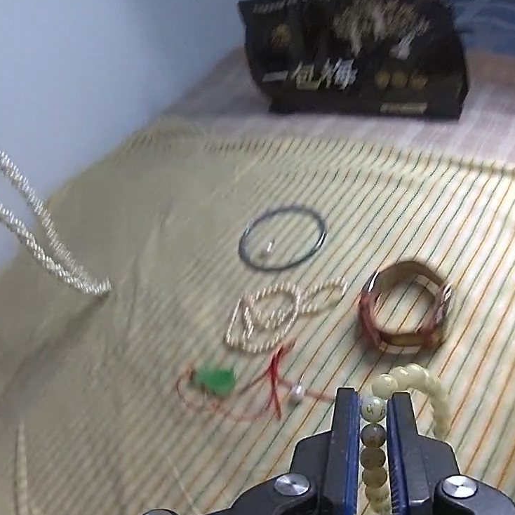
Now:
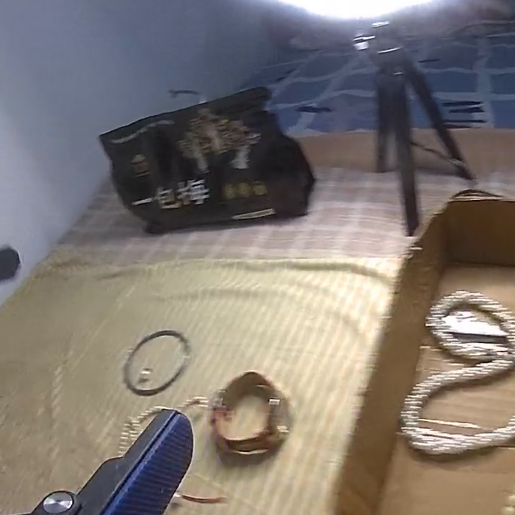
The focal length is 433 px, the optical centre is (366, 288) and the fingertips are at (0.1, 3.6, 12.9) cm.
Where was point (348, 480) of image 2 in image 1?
out of view
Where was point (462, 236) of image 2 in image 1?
out of view
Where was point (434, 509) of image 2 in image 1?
out of view
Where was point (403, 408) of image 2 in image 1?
out of view
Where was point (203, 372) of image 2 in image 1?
[343, 256]
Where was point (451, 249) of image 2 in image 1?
out of view
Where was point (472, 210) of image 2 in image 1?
out of view
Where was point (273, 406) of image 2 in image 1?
[443, 299]
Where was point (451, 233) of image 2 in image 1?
out of view
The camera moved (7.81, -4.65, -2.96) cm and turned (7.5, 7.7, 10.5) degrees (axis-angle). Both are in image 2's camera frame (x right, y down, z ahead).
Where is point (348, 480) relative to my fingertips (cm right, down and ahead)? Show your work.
Match in image 1: out of view, so can't triangulate
Estimated depth ~ 20.1 cm
Right of the camera ~ -0.9 cm
Down from the camera ~ 9.6 cm
Offset = (right, down, depth) - fingertips = (-0.9, 9.6, 20.1) - (0.1, 3.6, 12.9) = (-1.0, 6.0, 7.2) cm
Is that point where the fingertips would close? no
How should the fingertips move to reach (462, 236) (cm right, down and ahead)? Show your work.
Match in image 1: out of view, so can't triangulate
Estimated depth ~ 34.9 cm
Right of the camera ~ 8.0 cm
Down from the camera ~ -4.3 cm
Offset = (right, down, depth) - fingertips = (8.0, -4.3, 34.9) - (0.1, 3.6, 12.9) = (7.9, -7.9, 22.0) cm
Is that point where the fingertips would close? no
